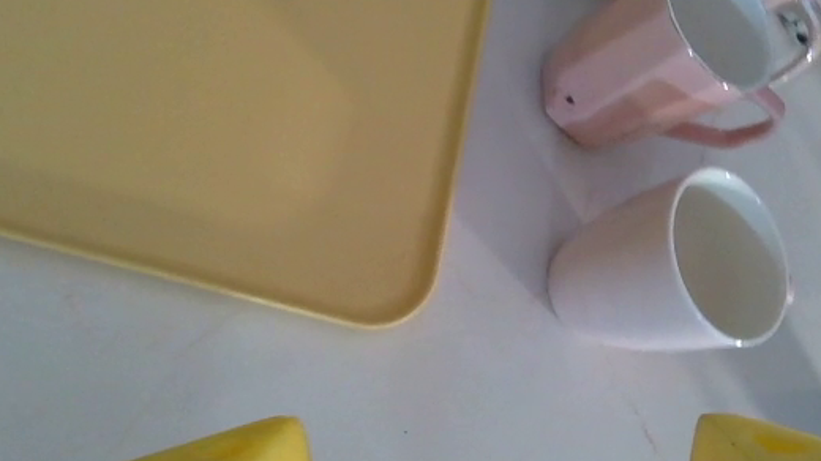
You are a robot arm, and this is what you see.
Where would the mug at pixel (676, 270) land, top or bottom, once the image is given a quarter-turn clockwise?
bottom
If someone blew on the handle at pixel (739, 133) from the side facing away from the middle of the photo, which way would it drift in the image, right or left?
left
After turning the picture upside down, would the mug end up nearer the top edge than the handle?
yes
